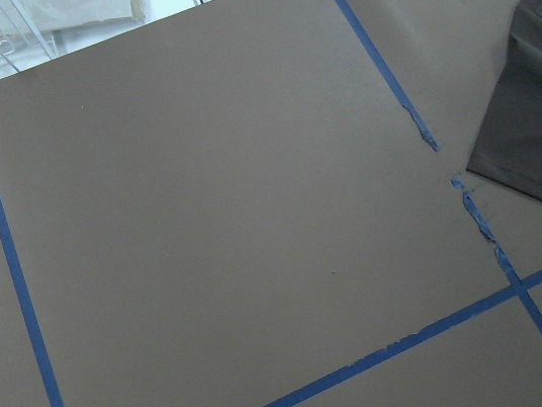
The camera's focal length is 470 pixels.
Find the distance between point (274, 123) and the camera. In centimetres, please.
Point (274, 123) sits about 47.2 cm away.
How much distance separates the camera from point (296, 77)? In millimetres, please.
Approximately 489 mm.
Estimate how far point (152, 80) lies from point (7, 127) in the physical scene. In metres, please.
0.151 m
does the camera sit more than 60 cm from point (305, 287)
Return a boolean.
False
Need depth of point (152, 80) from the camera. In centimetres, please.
Point (152, 80) sits about 48.5 cm away.
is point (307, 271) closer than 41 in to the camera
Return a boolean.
True
